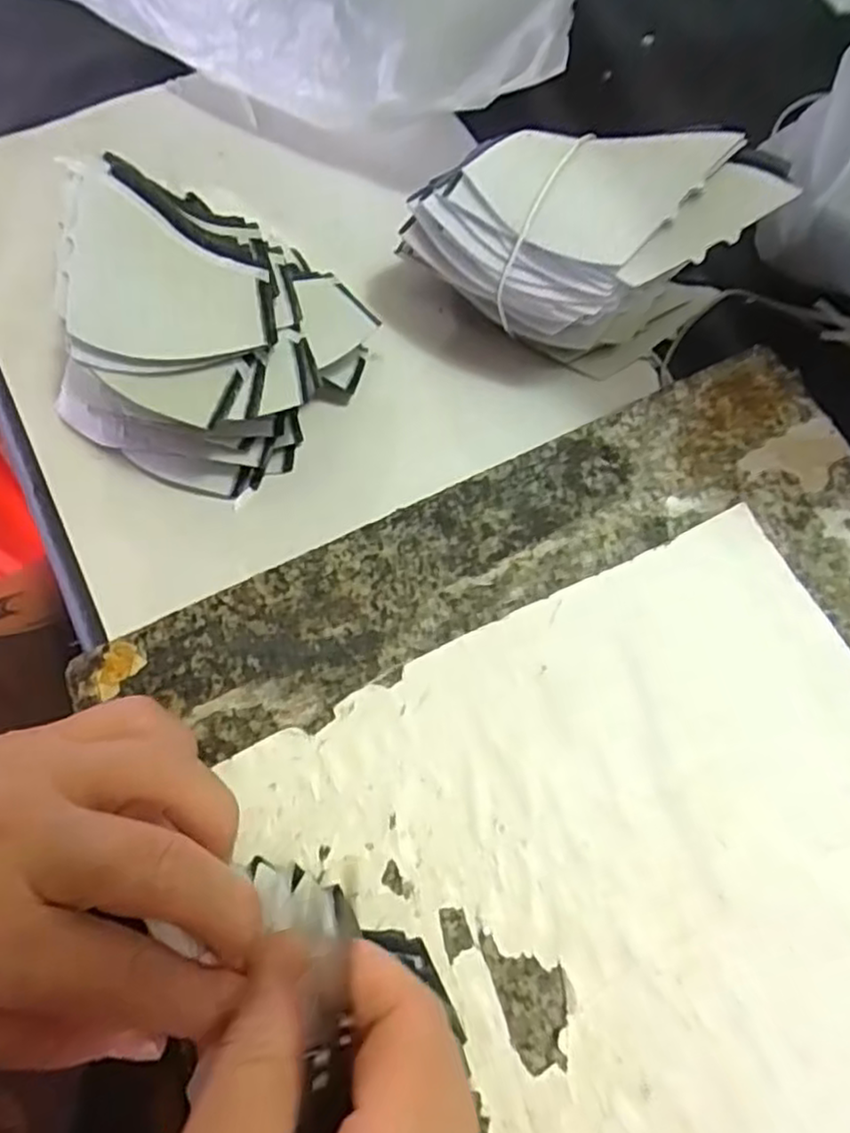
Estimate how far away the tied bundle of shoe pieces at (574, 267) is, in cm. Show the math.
Opposite edges: (408, 199), (796, 196)
Physical size ≈ 15.6 cm
Apparent size = √((796 − 408)² + (199 − 196)²) = 388 px
Focal length ≈ 710 px
Distance = focal length × physical size / apparent size = 710 × 15.6 / 388 = 28.5 cm
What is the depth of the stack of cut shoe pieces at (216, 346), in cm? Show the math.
Opposite edges: (62, 225), (364, 373)
Physical size ≈ 13.6 cm
Apparent size = √((364 − 62)² + (373 − 225)²) = 336 px
Distance = focal length × physical size / apparent size = 710 × 13.6 / 336 = 28.7 cm
